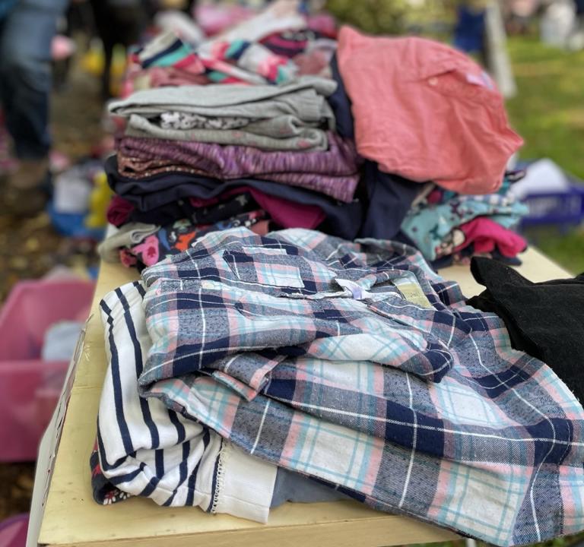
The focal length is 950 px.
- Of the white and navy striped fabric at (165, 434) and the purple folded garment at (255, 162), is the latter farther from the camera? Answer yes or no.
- yes
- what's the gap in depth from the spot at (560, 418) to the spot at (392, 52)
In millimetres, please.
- 364 millimetres
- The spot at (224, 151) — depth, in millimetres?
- 1137 millimetres
